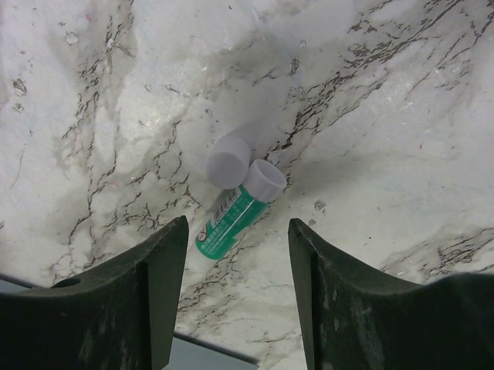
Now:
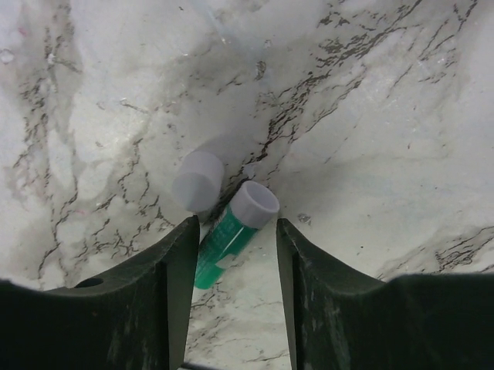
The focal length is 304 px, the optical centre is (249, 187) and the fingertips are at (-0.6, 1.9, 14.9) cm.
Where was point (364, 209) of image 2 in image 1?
[375, 201]
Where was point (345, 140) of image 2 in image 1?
[363, 136]
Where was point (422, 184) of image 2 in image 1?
[430, 182]
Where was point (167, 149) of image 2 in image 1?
[201, 132]
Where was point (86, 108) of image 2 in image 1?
[135, 89]
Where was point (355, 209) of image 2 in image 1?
[367, 201]
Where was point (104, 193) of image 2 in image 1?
[140, 168]
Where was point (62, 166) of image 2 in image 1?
[106, 141]
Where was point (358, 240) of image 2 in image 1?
[367, 231]
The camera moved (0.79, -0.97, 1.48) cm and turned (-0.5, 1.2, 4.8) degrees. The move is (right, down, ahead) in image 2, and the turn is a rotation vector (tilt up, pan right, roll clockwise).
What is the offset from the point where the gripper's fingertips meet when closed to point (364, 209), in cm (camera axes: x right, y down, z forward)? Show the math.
Same point in image 1: (375, 201)
Lens distortion: small
Corrected for the turn = (375, 201) rotated by (0.5, -1.2, -4.8) degrees = (368, 188)
Parallax in y = 188 − 209 = -21 px
Pixels from centre = 188 − 187 = 1 px
Depth = (focal length × move down − pixels from centre × move ahead) ÷ parallax = (304 × (-0.97) − 1 × 1.48) ÷ (-21) = (-294.88 − 1.48) ÷ (-21) = -296.36 ÷ (-21) = 14.1 cm
Right of the camera = (x − centre x) × depth ÷ focal length = (364 − 249) × 14.1 ÷ 304 = 5.3 cm
Down from the camera = (y − centre y) × depth ÷ focal length = (209 − 187) × 14.1 ÷ 304 = 1.0 cm
From the fingertips = (right, down, depth) − fingertips = (5.3, 1.0, 14.1) − (-0.6, 1.9, 14.9) = (5.9, -0.9, -0.8) cm
Would closing now pinch that exact spot? no
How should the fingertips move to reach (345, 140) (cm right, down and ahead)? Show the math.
Same point in image 1: (363, 136)
Lens distortion: small
Corrected for the turn = (363, 136) rotated by (0.5, -1.2, -4.8) degrees = (351, 125)
Parallax in y = 125 − 140 = -15 px
Pixels from centre = 125 − 187 = -62 px
Depth = (focal length × move down − pixels from centre × move ahead) ÷ parallax = (304 × (-0.97) − (-62) × 1.48) ÷ (-15) = (-294.88 − (-91.76)) ÷ (-15) = -203.12 ÷ (-15) = 13.5 cm
Right of the camera = (x − centre x) × depth ÷ focal length = (345 − 249) × 13.5 ÷ 304 = 4.3 cm
Down from the camera = (y − centre y) × depth ÷ focal length = (140 − 187) × 13.5 ÷ 304 = -2.1 cm
From the fingertips = (right, down, depth) − fingertips = (4.3, -2.1, 13.5) − (-0.6, 1.9, 14.9) = (4.9, -4.0, -1.4) cm
Would closing now pinch that exact spot? no
